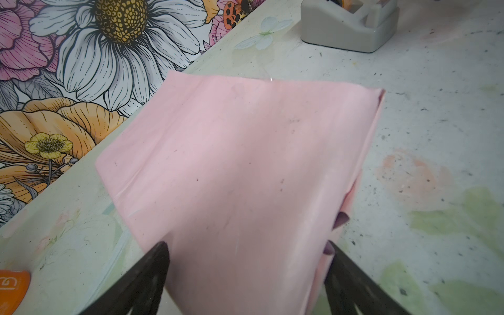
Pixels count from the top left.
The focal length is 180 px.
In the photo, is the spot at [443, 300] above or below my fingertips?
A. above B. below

B.

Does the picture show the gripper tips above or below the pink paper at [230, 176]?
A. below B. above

A.

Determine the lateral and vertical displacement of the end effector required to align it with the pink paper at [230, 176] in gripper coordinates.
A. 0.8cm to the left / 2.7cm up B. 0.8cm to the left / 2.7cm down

A.

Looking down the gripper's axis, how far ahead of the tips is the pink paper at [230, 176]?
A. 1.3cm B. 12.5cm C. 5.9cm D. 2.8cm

D.

